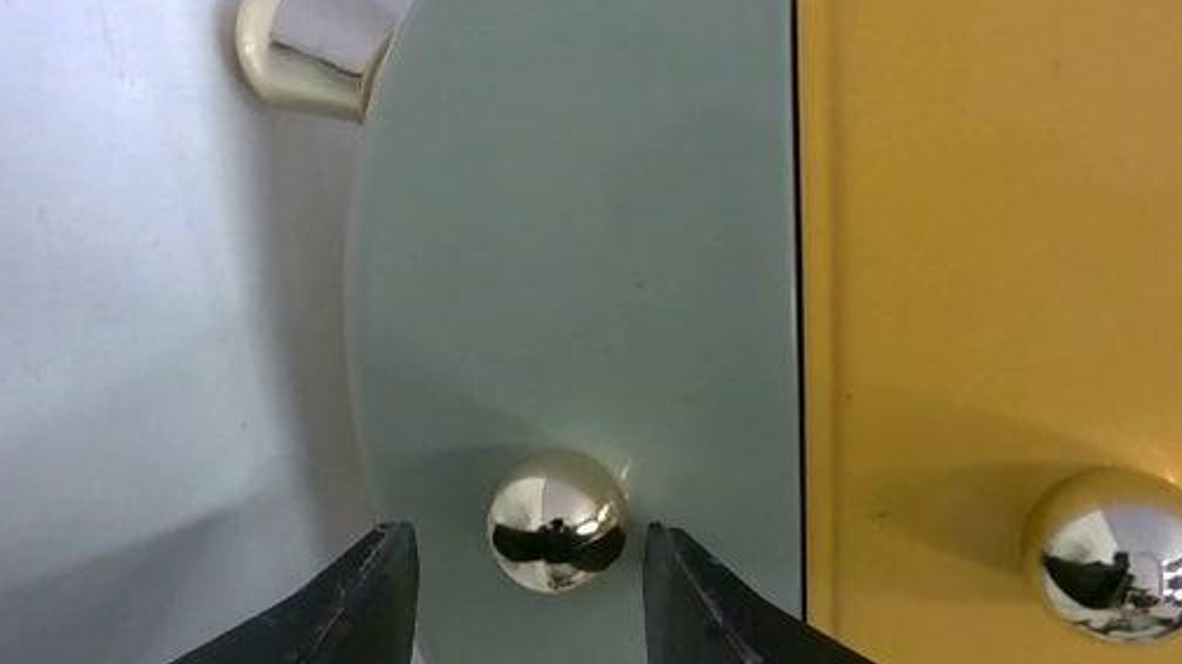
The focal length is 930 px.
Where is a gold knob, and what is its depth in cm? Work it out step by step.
Location: (1122, 547)
Endpoints: (1123, 470), (1123, 641)
Apparent size = 641 − 470 = 171 px
Actual size ≈ 2.1 cm
Depth = focal length × actual size / apparent size = 930 × 2.1 / 171 = 11.4 cm
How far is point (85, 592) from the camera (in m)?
0.13
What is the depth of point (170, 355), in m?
0.14
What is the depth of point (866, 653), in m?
0.13
